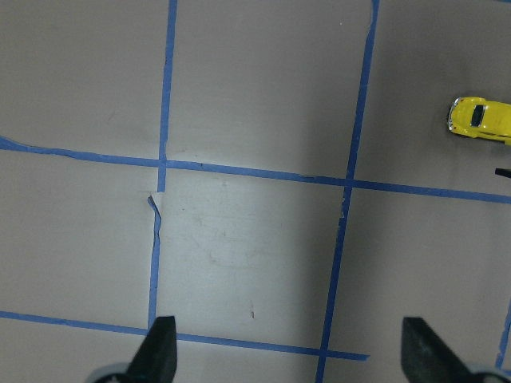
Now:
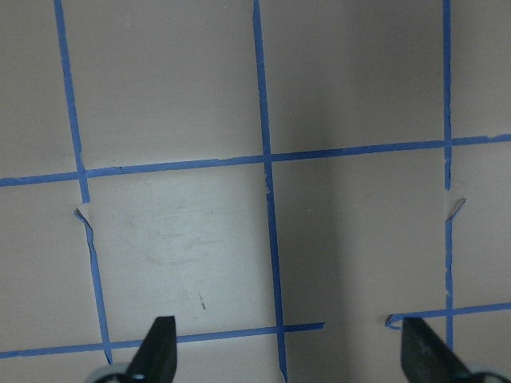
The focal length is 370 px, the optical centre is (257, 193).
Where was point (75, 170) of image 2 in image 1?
[156, 158]
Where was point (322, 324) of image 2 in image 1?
[366, 357]
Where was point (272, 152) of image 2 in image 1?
[355, 177]
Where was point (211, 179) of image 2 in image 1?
[288, 193]
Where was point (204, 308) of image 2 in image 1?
[253, 317]
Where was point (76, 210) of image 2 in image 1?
[149, 197]
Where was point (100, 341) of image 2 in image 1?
[146, 327]
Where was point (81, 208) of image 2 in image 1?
[154, 196]
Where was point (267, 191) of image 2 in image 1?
[341, 216]
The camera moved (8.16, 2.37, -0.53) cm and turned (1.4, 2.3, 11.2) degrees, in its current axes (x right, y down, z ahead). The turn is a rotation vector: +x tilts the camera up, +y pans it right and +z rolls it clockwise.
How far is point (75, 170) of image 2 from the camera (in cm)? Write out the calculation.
Same point in image 1: (156, 158)
Lens distortion: small
With the camera's turn undone = (156, 158) rotated by (-1.4, -2.3, -11.2) degrees = (136, 189)
Disparity in x = 136 − 75 = 61 px
Pixels from centre = 136 − 257 = -121 px
Depth = (focal length × move right − pixels from centre × move ahead) / disparity = (370 × 8.16 − (-121) × (-0.53)) / 61 = (3019.2 − 64.13) / 61 = 2955.07 / 61 = 48.4 cm
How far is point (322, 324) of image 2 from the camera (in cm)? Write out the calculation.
Same point in image 1: (366, 357)
Lens distortion: small
With the camera's turn undone = (366, 357) rotated by (-1.4, -2.3, -11.2) degrees = (382, 343)
Disparity in x = 382 − 322 = 60 px
Pixels from centre = 382 − 257 = 125 px
Depth = (focal length × move right − pixels from centre × move ahead) / disparity = (370 × 8.16 − 125 × (-0.53)) / 60 = (3019.2 − (-66.25)) / 60 = 3085.45 / 60 = 51.4 cm
